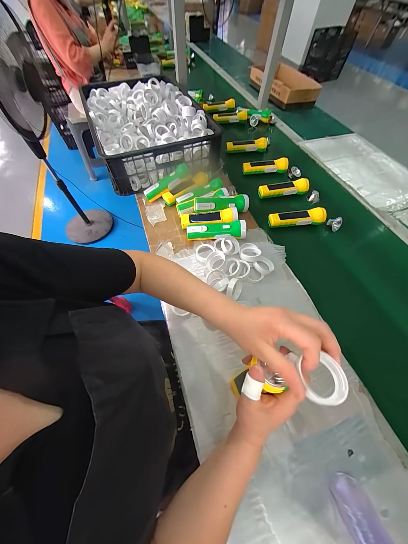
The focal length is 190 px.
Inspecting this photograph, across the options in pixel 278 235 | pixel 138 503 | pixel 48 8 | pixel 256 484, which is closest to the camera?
pixel 138 503

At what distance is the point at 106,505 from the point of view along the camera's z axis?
0.162m

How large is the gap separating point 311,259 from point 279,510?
58.5 centimetres

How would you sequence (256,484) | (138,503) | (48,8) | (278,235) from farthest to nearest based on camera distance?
(48,8) > (278,235) > (256,484) > (138,503)

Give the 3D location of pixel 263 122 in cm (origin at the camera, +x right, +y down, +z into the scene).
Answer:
(29.6, -74.1, 93.4)

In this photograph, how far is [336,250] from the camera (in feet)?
1.935

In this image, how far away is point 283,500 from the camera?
0.296 metres

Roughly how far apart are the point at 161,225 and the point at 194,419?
0.494m

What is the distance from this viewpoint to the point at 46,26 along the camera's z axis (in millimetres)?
1036

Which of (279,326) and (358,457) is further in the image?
(358,457)

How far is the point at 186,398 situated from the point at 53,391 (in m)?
0.252

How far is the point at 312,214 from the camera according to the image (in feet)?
1.876

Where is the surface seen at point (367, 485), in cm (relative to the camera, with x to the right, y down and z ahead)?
(26.7, 34.8, 30.8)

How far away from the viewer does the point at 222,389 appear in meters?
0.367

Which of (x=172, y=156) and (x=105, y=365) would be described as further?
(x=172, y=156)

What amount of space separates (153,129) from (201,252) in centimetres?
53.4

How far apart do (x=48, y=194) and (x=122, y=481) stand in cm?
282.8

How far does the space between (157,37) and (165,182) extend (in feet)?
6.453

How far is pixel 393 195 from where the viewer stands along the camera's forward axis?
66.7 centimetres

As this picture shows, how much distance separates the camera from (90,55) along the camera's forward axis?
1.214 meters

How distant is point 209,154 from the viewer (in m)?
0.678

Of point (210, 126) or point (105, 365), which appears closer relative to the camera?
point (105, 365)

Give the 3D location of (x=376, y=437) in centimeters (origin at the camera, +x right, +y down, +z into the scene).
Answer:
(31.0, 29.8, 34.0)
